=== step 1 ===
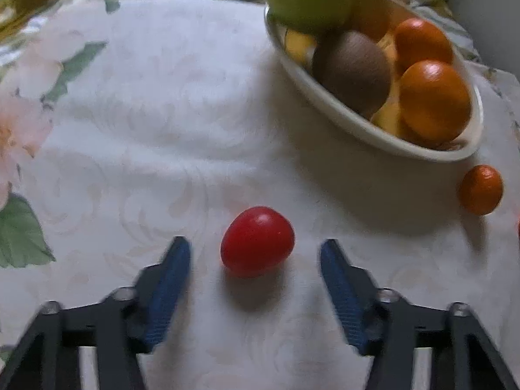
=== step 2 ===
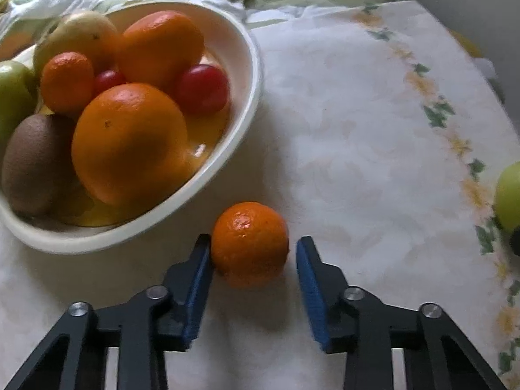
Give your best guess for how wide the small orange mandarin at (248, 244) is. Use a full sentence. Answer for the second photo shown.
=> The estimated width of the small orange mandarin at (248, 244) is 3.1 centimeters.
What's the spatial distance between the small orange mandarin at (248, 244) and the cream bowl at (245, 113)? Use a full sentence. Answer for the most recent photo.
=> The vector from the small orange mandarin at (248, 244) to the cream bowl at (245, 113) has a length of 6.0 centimeters.
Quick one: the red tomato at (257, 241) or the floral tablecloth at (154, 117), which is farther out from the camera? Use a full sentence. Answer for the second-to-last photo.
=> Out of the floral tablecloth at (154, 117) and the red tomato at (257, 241), the one further from the camera is the floral tablecloth.
